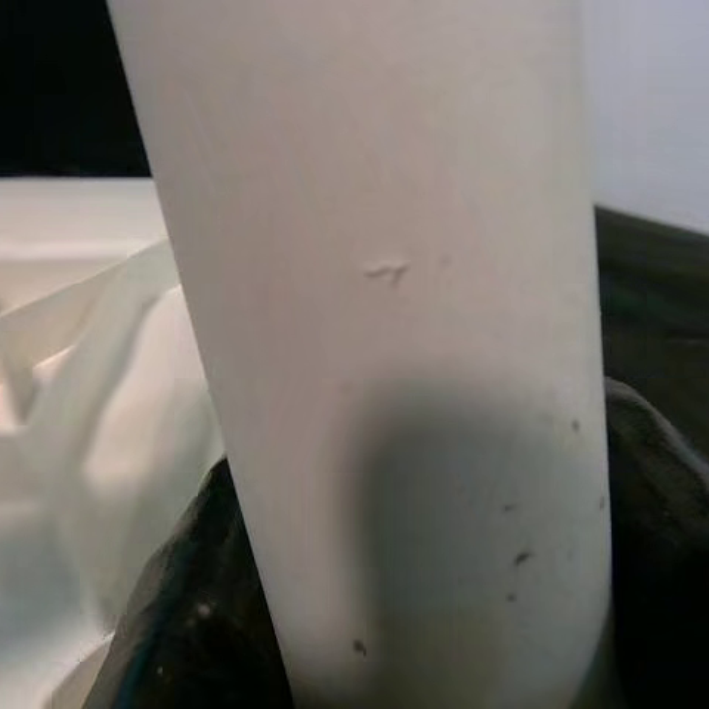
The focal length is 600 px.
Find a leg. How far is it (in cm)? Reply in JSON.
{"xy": [380, 355], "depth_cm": 5.3}
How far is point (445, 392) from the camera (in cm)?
5.3
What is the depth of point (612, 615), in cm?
6.2
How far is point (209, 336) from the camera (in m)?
0.06
